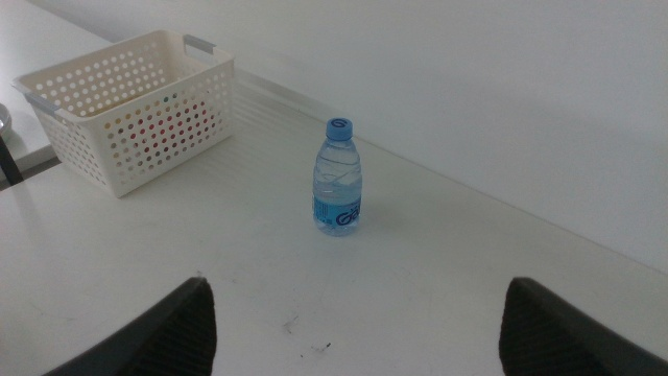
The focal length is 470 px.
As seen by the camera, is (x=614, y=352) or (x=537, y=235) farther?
(x=537, y=235)

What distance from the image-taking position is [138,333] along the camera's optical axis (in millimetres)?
87

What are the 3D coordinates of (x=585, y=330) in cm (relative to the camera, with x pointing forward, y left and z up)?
(8.9, -4.9, -2.6)

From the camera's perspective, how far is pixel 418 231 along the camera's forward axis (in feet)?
2.193

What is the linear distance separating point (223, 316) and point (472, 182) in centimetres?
43.1

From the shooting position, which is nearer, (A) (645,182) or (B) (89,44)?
(A) (645,182)

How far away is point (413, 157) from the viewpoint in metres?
0.791

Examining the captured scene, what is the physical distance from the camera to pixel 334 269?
59.9cm

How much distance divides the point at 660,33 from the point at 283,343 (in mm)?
515

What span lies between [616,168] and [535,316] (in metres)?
0.585

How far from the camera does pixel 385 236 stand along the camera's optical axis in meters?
0.654

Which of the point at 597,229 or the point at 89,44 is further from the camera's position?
the point at 89,44

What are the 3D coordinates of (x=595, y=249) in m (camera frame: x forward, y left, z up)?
(0.665, -0.377, -0.083)

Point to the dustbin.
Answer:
(124, 102)

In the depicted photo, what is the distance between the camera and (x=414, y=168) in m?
0.788

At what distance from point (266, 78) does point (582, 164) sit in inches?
22.85

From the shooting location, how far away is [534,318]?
10.1cm

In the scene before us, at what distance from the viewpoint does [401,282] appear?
1.942 feet
